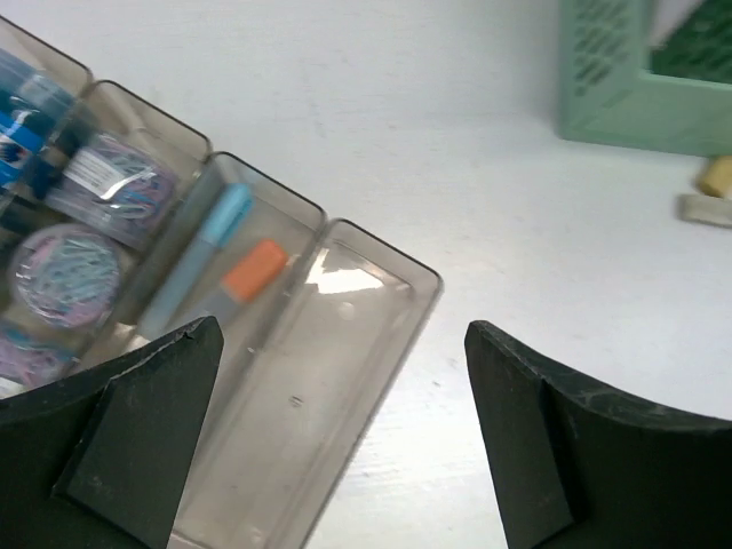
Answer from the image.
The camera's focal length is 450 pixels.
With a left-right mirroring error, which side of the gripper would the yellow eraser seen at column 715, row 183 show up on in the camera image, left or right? Left.
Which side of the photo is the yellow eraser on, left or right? Right.
